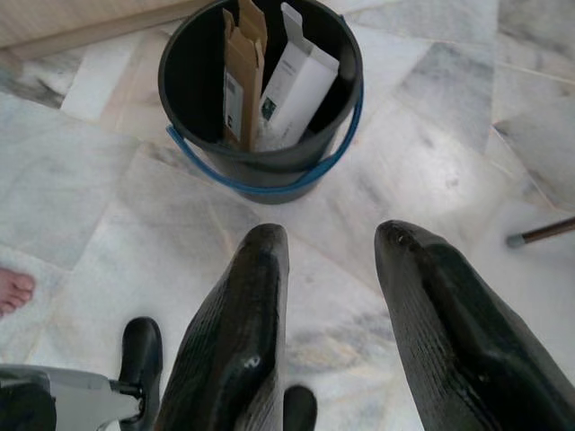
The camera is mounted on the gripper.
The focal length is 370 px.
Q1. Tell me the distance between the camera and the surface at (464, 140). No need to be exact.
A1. 777mm

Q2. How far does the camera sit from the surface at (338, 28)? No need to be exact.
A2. 533mm

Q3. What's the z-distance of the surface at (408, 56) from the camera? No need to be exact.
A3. 844mm

